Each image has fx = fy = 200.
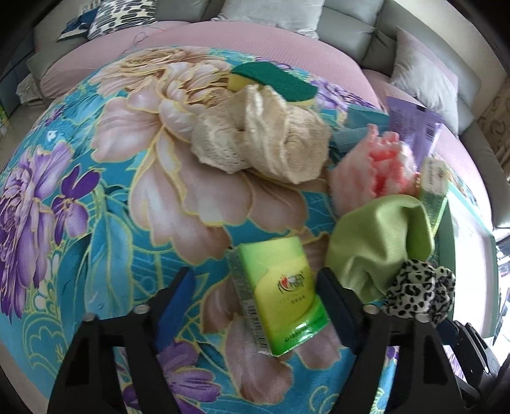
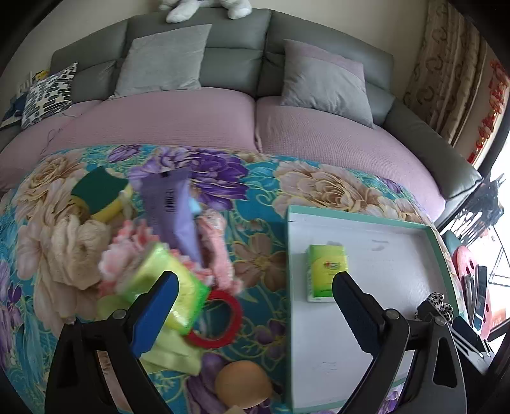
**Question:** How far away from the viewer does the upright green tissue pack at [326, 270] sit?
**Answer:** Somewhere near 0.191 m.

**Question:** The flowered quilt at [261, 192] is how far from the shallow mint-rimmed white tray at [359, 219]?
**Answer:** roughly 0.150 m

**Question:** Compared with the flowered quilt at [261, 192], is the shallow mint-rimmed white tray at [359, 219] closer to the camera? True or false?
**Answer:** true

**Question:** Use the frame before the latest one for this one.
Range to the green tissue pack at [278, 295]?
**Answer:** About 0.099 m.

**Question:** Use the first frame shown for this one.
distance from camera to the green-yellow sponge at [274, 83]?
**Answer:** About 0.173 m.

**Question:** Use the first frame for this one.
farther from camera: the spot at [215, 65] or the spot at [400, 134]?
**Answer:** The spot at [215, 65].

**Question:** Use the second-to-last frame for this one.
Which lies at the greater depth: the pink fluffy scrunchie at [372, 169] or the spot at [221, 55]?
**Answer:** The spot at [221, 55], I'd say.

